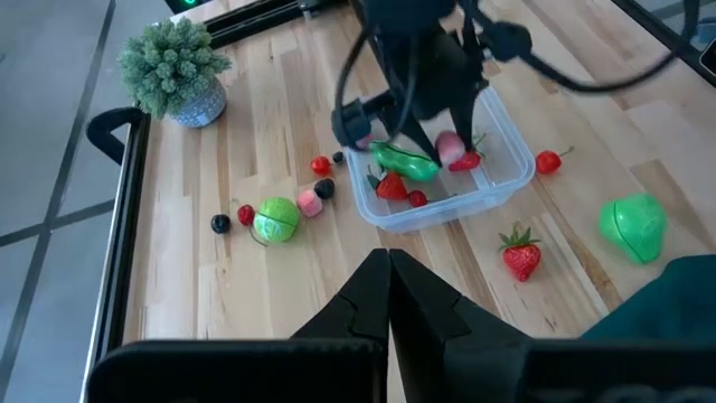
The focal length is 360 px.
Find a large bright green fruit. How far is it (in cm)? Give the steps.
Position in the image: (633, 224)
Opposite edges: (617, 247), (657, 199)
Apparent size = sqrt((657 - 617)**2 + (247 - 199)**2) = 62 px
Real size ~ 5.3 cm
Distance from the camera = focal length * real size / apparent size = 360 * 5.3 / 62 = 30.8 cm
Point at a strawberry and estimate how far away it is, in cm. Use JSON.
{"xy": [391, 186], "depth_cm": 41.5}
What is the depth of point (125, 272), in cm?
45.5
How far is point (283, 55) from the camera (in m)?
0.623
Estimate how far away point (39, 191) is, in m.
2.081
